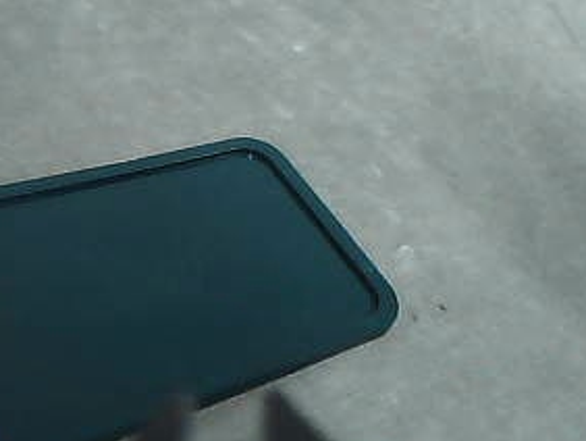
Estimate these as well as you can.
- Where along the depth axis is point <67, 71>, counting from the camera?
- Around 60.6 centimeters.
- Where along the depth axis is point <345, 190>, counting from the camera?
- Around 61.9 centimeters.
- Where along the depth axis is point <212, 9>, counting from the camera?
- Around 71.6 centimeters.
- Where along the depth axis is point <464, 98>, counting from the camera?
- Around 74.6 centimeters.
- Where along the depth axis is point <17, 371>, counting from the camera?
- Around 43.7 centimeters.
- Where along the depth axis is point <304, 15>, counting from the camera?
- Around 75.5 centimeters.
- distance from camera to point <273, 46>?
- I'd estimate 70.9 centimeters.
